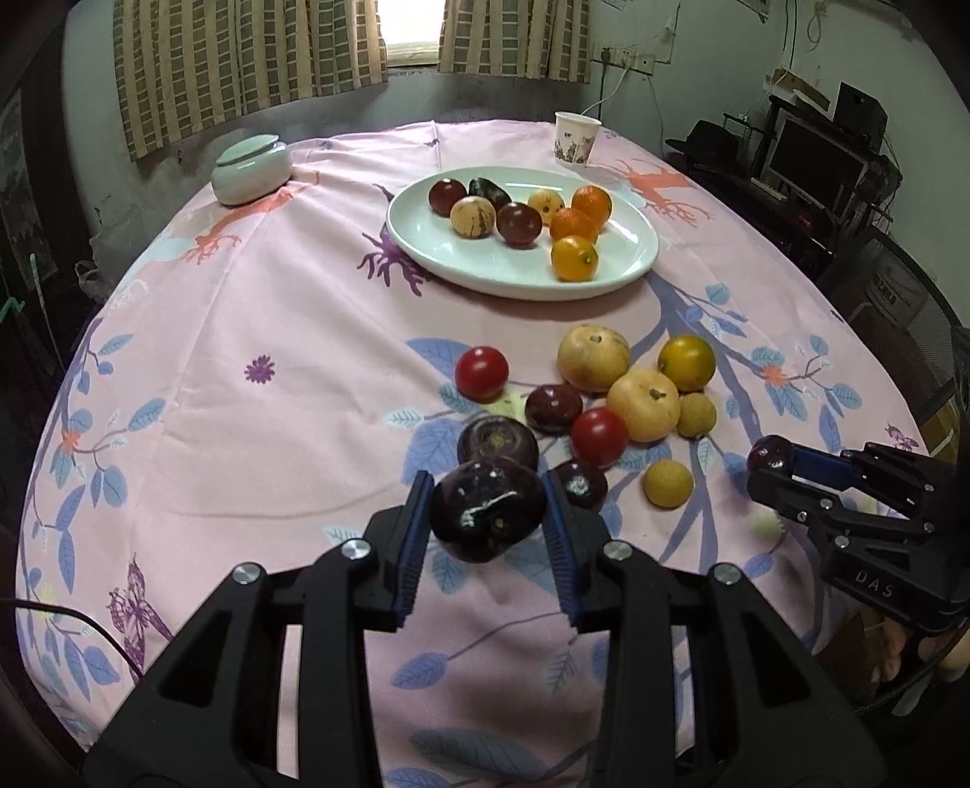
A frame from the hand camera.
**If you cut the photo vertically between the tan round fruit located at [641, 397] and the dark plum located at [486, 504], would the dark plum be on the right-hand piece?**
No.

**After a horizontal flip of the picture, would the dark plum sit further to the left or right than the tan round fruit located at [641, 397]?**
Right.

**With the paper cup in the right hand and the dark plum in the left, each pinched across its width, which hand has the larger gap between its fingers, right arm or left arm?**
Right arm.

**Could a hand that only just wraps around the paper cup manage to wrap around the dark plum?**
Yes.

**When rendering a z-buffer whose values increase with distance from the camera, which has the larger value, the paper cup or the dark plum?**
The paper cup.

